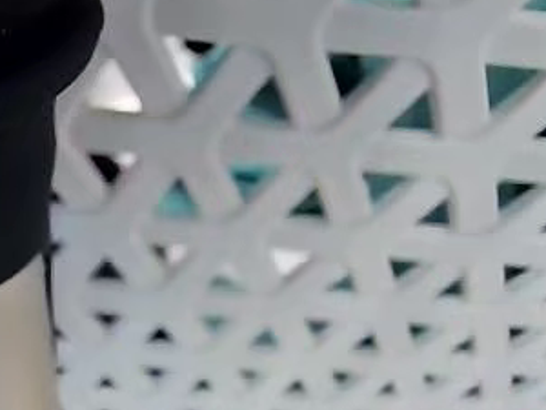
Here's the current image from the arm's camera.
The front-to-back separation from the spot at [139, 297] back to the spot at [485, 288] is 3.5 centimeters.
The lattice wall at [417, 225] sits 14.4 centimeters from the camera.
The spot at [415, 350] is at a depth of 16.4 centimeters.
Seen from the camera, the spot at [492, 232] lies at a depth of 15.4 centimeters.
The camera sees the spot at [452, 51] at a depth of 9.5 centimeters.
